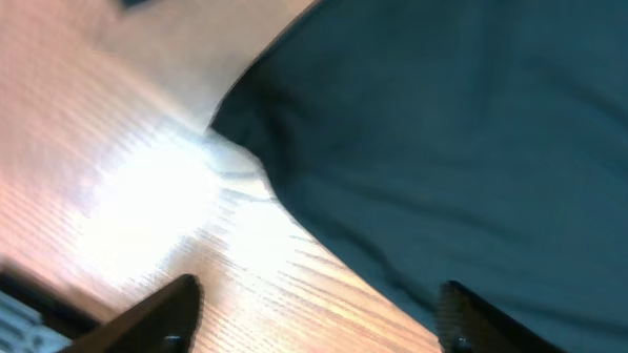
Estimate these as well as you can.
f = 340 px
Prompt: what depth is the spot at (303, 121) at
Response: I'd say 22.6 centimeters.

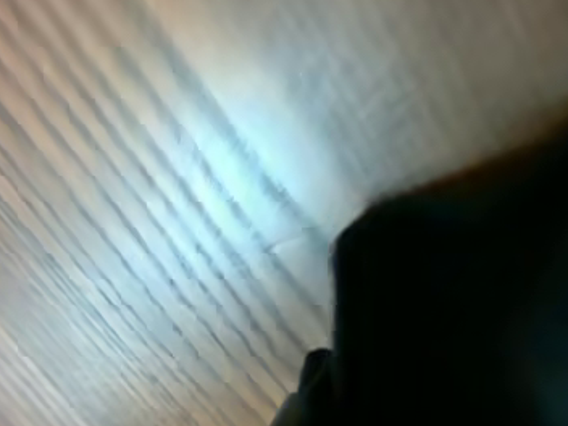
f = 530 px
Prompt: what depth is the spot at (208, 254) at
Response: I'd say 11.7 centimeters.

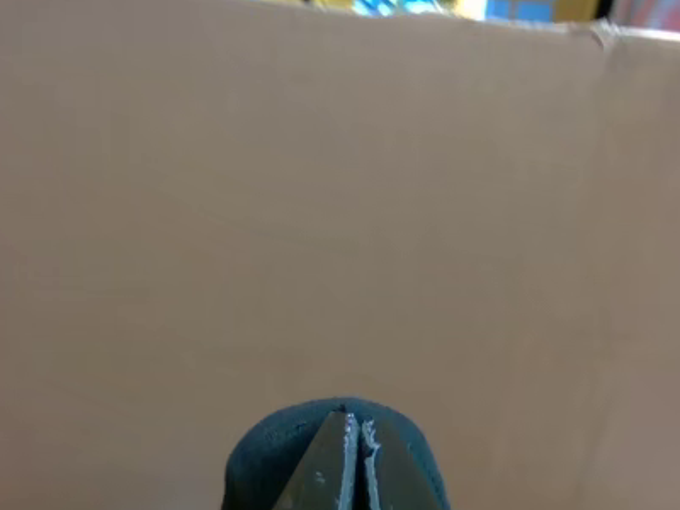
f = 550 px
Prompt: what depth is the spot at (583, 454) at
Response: I'd say 69.5 centimeters.

